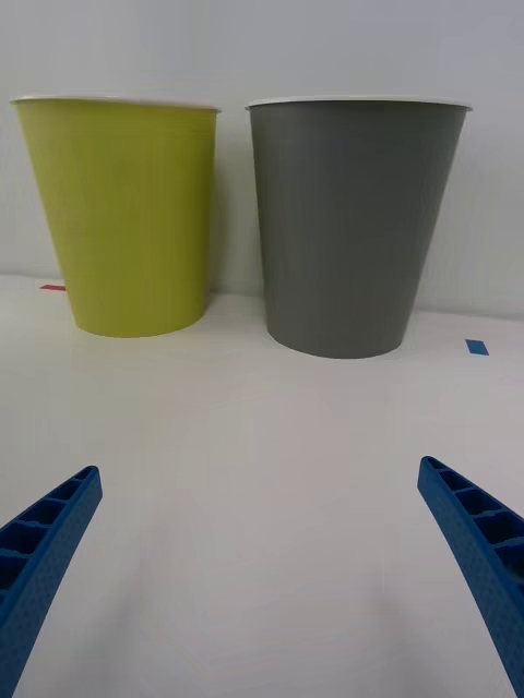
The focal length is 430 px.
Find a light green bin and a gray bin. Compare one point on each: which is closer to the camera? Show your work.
Light green bin: pixel (128, 209), depth ≈ 40.3 cm
Gray bin: pixel (348, 216), depth ≈ 36.6 cm
Comparison: 36.6 < 40.3
Closer to the camera: gray bin
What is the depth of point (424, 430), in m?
0.327
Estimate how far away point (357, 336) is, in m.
0.423
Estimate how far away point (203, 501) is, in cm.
25.8
